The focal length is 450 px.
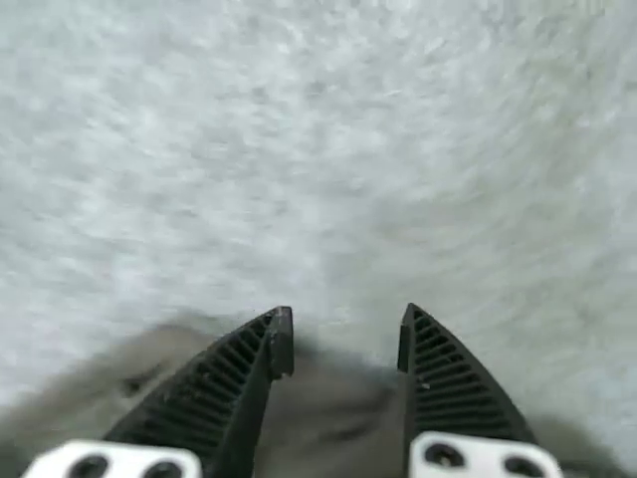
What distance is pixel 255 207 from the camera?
148 mm

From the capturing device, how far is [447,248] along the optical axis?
15.9 centimetres

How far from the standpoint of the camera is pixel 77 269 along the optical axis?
146 mm

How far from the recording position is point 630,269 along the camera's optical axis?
0.170m

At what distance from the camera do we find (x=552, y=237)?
0.534 feet

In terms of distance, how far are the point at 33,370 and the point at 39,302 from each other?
0.080 feet

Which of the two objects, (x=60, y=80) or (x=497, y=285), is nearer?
(x=60, y=80)

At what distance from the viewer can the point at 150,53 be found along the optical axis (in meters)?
0.135

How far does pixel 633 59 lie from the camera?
0.500ft

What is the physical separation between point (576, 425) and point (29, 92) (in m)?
0.230

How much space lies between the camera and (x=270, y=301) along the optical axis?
0.156 metres

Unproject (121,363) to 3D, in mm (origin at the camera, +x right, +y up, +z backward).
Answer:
(-63, -44, -154)

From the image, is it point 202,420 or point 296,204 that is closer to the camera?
point 202,420

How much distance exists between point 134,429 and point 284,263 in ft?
0.263

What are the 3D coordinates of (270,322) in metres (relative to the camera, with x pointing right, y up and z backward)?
(-0.010, -0.024, -0.122)

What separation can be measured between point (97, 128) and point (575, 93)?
0.155 meters

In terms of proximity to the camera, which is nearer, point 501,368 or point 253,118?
point 253,118
